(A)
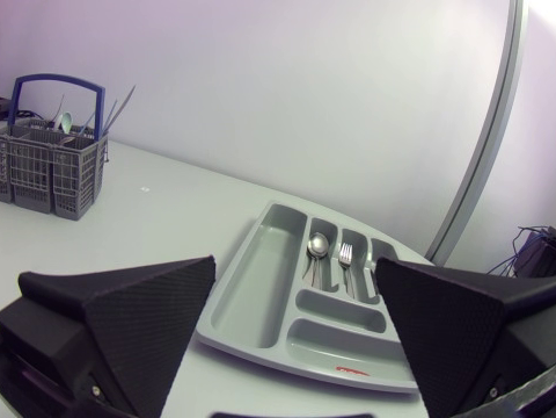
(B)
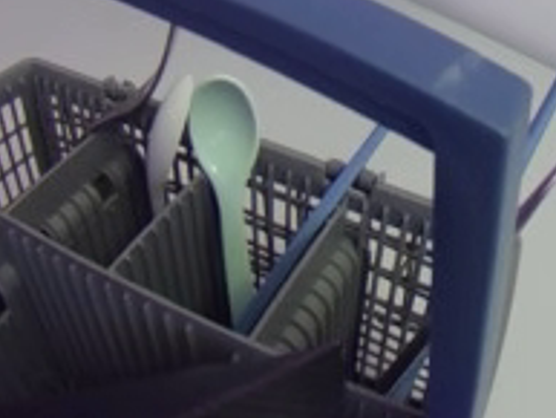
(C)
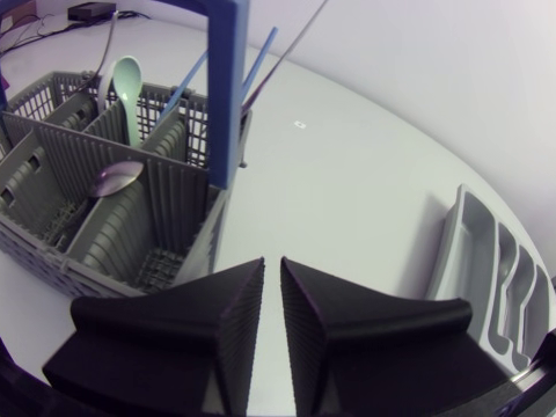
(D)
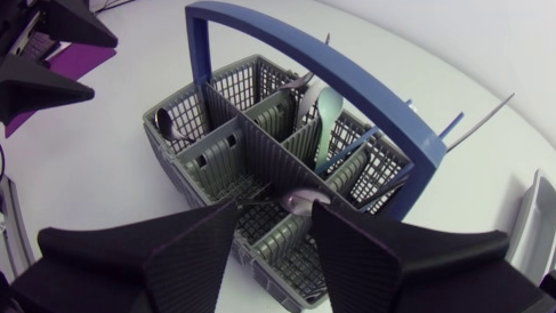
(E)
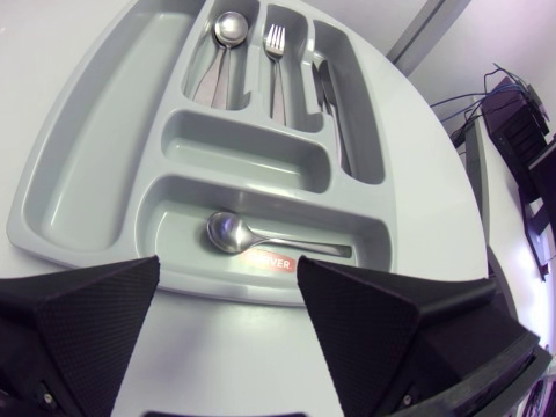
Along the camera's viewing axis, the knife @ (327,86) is 12.2 in out.
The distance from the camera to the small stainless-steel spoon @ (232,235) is 6.9 in.
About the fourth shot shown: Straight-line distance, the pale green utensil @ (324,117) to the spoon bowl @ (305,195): 3.2 in.
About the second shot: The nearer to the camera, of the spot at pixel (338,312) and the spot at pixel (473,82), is the spot at pixel (473,82).
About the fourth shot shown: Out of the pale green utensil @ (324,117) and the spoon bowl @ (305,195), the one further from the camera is the pale green utensil.
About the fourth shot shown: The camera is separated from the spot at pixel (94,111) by 15.1 in.
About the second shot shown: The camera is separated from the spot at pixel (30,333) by 8.7 in.
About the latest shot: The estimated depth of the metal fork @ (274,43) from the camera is 11.9 in.
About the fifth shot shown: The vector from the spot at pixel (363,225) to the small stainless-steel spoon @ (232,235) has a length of 4.2 in.
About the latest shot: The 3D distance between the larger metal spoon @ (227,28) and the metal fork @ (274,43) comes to 2.7 in.
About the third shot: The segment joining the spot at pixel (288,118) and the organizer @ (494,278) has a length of 15.3 in.
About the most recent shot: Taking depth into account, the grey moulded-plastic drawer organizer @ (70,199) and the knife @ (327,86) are 12.2 in apart.
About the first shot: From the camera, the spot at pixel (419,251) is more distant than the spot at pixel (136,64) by 10.4 in.
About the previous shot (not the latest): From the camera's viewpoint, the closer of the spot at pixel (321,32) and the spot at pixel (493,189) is the spot at pixel (493,189).
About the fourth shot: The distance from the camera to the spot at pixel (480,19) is 15.9 in.
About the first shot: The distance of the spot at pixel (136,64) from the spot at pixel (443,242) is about 42.8 in.
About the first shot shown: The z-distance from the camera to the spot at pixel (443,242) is 25.4 in.
